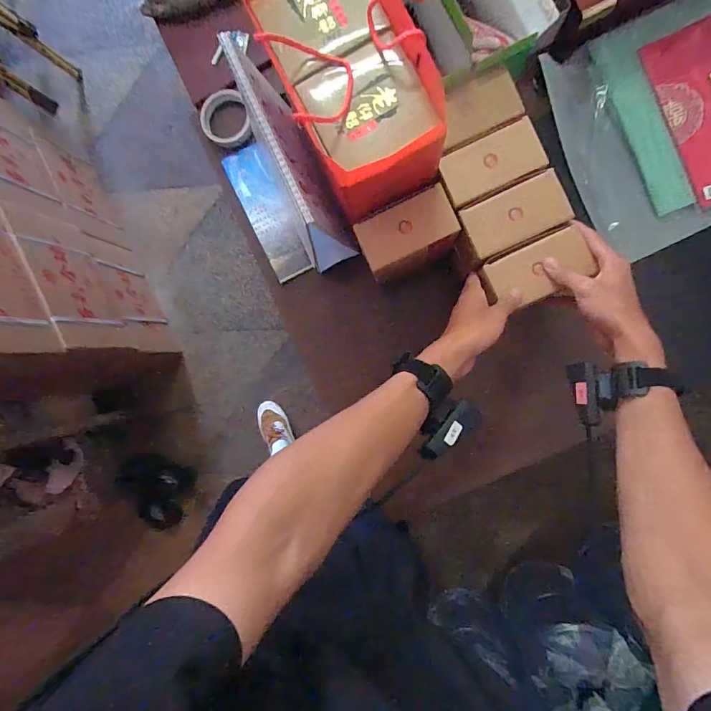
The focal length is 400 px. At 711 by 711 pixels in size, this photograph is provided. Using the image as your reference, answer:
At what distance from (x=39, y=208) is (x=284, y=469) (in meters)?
1.246

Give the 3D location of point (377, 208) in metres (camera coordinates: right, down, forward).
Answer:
(0.027, -0.182, 0.499)

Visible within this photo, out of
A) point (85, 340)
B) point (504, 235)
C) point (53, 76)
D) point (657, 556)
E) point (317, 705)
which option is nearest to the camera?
point (317, 705)

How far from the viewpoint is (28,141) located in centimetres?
113.1

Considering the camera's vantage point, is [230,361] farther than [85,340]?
Yes

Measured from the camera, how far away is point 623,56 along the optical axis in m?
0.605

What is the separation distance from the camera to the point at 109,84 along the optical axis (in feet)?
4.826

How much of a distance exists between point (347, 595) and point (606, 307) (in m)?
0.418

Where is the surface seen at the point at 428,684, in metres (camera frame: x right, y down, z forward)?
(0.053, 0.240, 0.295)

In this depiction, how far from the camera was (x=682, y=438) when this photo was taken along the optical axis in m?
0.360

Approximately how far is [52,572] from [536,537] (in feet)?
5.162

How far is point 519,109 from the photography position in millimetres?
483

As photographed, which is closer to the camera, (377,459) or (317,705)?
(317,705)

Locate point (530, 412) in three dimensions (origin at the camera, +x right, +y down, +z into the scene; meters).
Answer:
(0.284, 0.092, 0.653)

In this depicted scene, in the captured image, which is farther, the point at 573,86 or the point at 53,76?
the point at 53,76

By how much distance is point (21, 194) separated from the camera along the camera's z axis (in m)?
1.051

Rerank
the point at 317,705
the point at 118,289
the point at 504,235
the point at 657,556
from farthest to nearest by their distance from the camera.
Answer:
1. the point at 118,289
2. the point at 504,235
3. the point at 657,556
4. the point at 317,705

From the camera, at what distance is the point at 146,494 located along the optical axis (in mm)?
1422

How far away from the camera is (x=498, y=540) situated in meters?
0.659

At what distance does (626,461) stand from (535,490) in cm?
28.8

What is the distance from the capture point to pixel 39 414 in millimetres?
1127

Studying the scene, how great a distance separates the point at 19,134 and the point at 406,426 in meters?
1.381

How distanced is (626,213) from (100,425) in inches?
57.33
